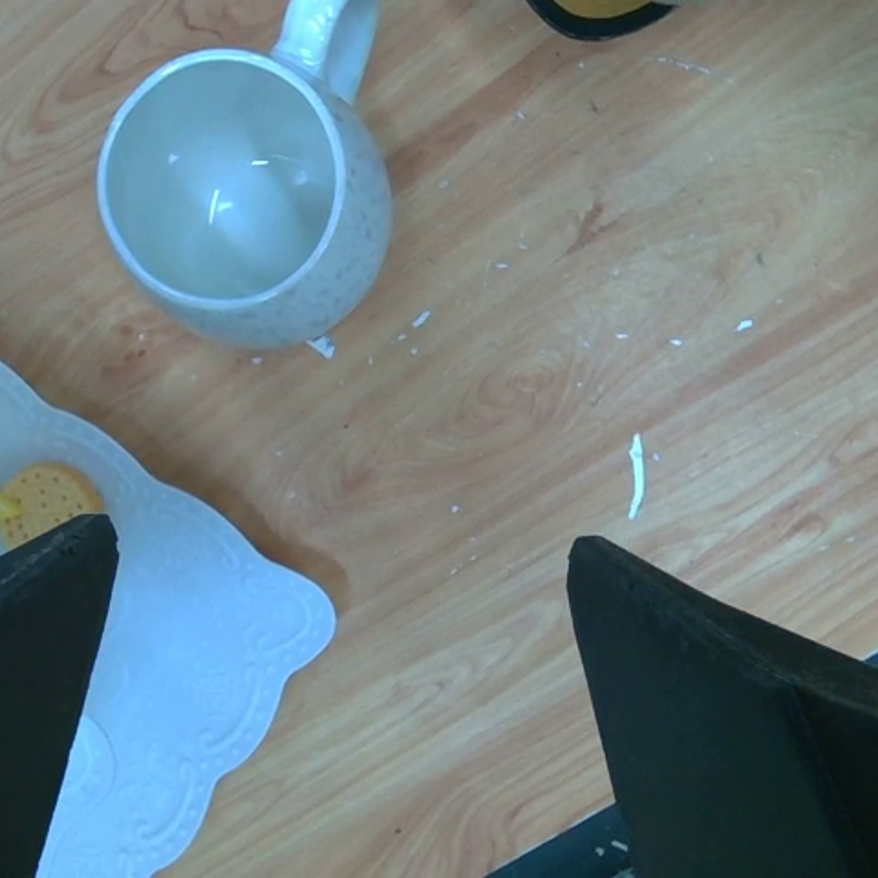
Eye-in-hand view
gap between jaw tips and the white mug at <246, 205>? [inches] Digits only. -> 8.2
